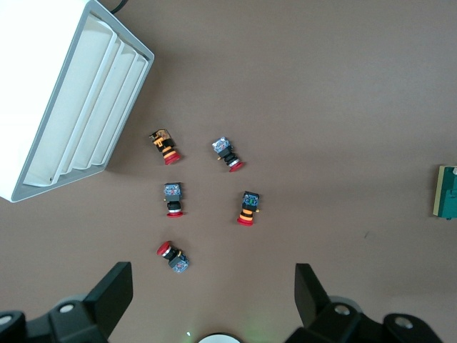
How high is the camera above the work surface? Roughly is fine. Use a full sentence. The camera is 639 millimeters above the work surface.
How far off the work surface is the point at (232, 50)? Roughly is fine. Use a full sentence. Measured up from the work surface, the point at (232, 50) is at 0 millimeters.
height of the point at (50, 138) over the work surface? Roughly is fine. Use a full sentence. The point at (50, 138) is 250 millimeters above the work surface.
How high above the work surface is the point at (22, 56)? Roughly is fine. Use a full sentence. Measured up from the work surface, the point at (22, 56) is at 287 millimeters.
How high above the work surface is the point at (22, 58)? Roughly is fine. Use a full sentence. Measured up from the work surface, the point at (22, 58) is at 287 millimeters.
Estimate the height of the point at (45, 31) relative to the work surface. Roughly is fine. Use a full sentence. Relative to the work surface, the height of the point at (45, 31) is 287 millimeters.
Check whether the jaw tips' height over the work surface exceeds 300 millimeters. yes
